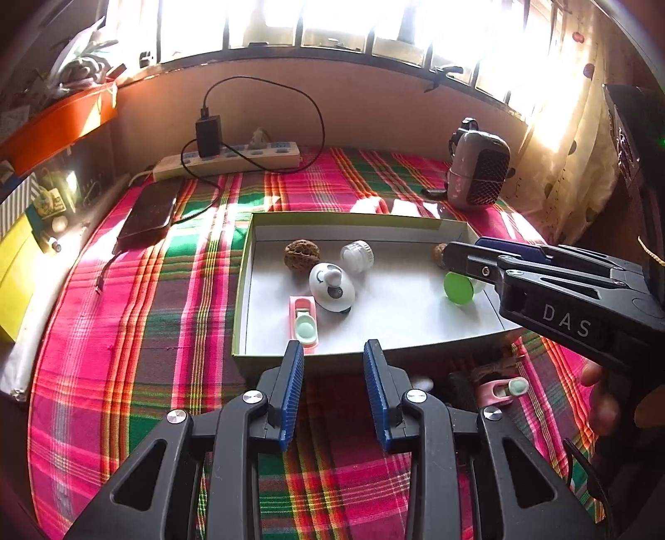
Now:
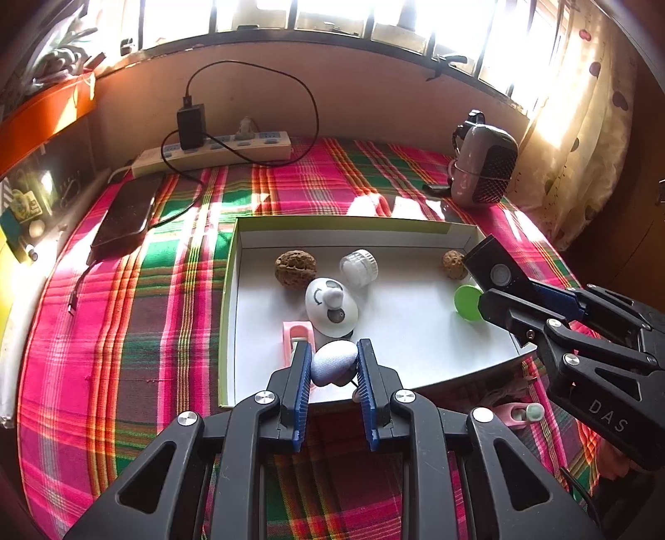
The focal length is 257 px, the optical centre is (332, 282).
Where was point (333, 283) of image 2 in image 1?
[333, 267]
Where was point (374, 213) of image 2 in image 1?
[373, 212]
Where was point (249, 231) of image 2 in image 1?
[262, 226]
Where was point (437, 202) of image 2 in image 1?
[434, 205]
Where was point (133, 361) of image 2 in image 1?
[155, 332]
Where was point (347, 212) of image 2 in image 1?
[349, 211]
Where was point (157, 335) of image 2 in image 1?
[179, 311]
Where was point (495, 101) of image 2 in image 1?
[492, 108]
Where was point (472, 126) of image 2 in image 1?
[464, 132]
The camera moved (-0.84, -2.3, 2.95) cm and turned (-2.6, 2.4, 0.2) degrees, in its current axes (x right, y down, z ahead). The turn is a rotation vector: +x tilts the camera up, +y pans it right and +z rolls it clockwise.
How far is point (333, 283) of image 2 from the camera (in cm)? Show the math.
In image 1: (333, 267)
Lens distortion: small
Without the rotation = (333, 267) rotated by (2.6, -2.4, -0.2) degrees = (322, 255)
Shift in y = 255 - 283 = -28 px
Pixels from centre = 255 - 282 = -27 px
Depth = (focal length * move down - pixels from centre * move ahead) / shift = (257 * (-2.3) - (-27) * 2.95) / (-28) = (-591.1 - (-79.65)) / (-28) = -511.45 / (-28) = 18.3 cm
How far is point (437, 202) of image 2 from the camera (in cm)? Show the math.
In image 1: (434, 205)
Lens distortion: too large to triangulate
Depth by eye ≈ 33.4 cm
